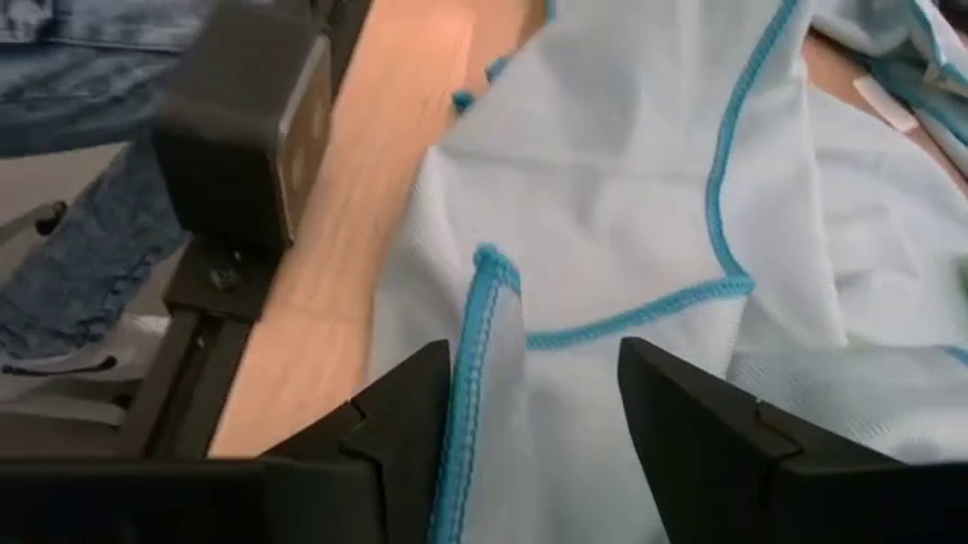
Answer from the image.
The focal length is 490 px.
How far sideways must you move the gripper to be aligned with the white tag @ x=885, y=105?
right by 27.9 cm
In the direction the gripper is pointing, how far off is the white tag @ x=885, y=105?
~27.8 cm
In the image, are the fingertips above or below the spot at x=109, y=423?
above
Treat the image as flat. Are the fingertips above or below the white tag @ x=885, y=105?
below
